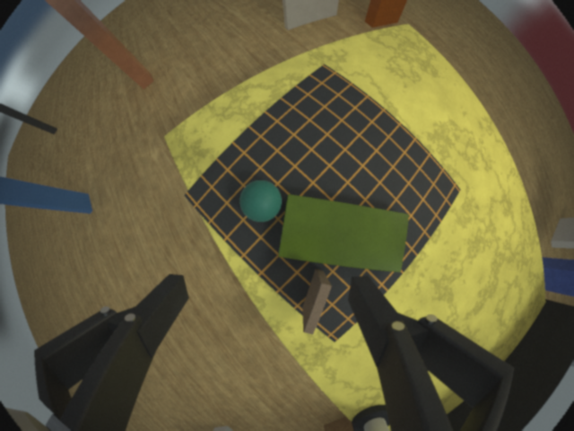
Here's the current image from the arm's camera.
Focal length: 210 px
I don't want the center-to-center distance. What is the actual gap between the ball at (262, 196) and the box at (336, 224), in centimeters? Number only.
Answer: 0.8
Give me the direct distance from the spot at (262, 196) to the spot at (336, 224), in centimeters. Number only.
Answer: 10.3
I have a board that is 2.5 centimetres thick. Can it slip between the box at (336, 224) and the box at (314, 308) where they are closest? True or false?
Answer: false
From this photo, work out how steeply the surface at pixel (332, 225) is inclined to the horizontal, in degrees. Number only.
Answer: 0
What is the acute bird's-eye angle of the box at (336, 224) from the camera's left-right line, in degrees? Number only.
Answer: 9
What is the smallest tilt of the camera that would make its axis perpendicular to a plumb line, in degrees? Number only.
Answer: 85
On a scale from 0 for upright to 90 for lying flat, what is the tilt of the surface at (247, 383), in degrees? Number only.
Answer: 90
